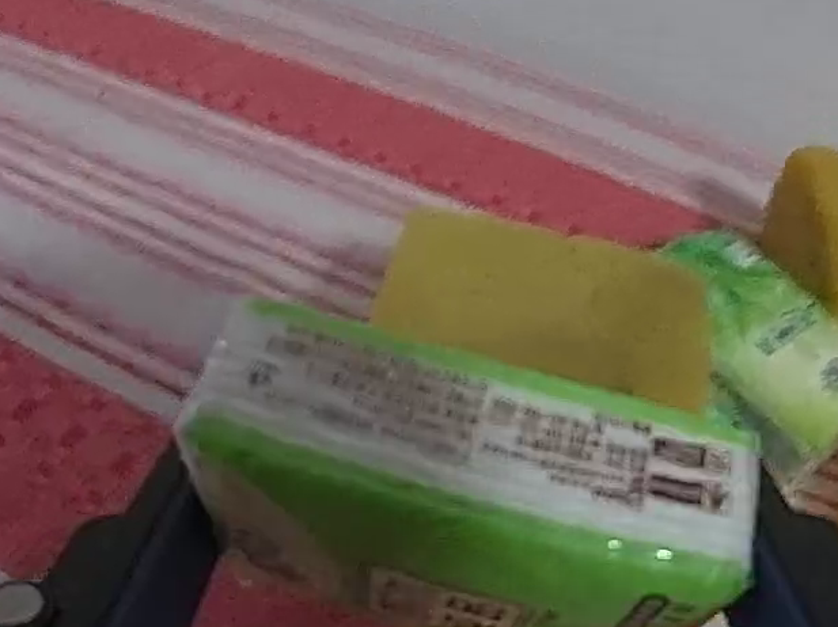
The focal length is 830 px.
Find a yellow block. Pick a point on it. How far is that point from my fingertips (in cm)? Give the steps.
Where the fingertips would meet: pixel (451, 446), depth ≈ 13.1 cm
Yellow block: pixel (598, 312), depth ≈ 15.7 cm
Ahead = object depth - fingertip depth = 15.7 - 13.1 = 2.6 cm
Right of the fingertips ≈ 2.8 cm
Down from the fingertips ≈ -1.9 cm
Straight-line distance = sqrt(ahead^2 + right^2 + down^2) = sqrt(2.6^2 + 2.8^2 + (-1.9)^2) = 4.3 cm
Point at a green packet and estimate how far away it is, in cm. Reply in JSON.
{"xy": [439, 489], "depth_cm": 8.6}
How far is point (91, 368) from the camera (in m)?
0.18
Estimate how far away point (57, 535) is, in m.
0.14
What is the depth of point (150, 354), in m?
0.19
